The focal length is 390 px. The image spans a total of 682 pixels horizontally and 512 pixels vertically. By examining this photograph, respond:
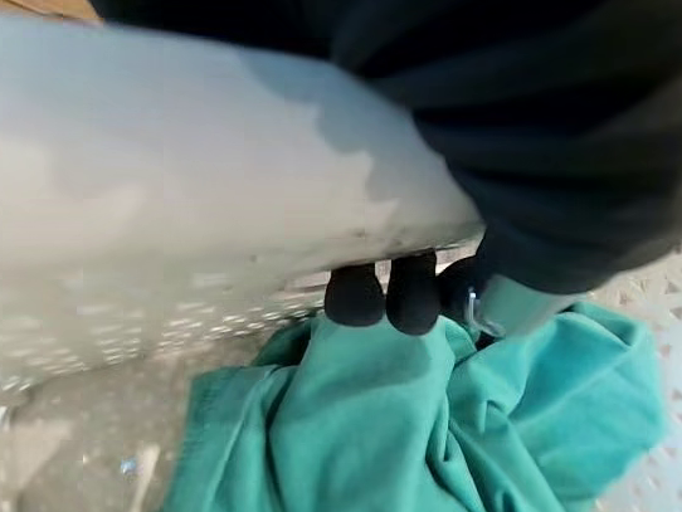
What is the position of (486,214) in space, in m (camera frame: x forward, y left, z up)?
(0.076, -0.027, 0.008)

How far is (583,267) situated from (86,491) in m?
0.21

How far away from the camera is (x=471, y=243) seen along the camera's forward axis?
4.63 inches

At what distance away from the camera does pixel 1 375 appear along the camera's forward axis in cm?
13.1

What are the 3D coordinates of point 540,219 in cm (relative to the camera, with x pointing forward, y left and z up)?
(6.6, -3.3, 0.6)

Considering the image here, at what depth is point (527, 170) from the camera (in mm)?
58

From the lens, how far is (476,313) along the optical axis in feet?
0.38

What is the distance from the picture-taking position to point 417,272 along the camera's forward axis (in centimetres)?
12.2

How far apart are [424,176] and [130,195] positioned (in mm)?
46

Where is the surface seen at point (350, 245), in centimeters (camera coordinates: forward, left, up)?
(8.0, -0.2, 0.2)

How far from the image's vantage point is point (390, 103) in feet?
0.20

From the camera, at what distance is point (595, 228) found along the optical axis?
63mm

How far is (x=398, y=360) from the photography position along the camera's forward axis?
0.486ft

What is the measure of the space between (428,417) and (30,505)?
0.18 metres

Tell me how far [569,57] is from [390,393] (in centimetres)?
12.1

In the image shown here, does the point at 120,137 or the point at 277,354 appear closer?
the point at 120,137

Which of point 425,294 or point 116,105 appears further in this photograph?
point 425,294

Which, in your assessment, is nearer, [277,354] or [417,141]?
[417,141]

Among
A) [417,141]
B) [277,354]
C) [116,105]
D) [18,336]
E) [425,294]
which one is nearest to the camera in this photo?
[116,105]

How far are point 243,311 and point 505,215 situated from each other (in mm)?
94

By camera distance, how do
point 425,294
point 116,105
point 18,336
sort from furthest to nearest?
point 425,294
point 18,336
point 116,105

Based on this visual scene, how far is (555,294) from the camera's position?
3.51 inches

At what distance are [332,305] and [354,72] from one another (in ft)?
0.20
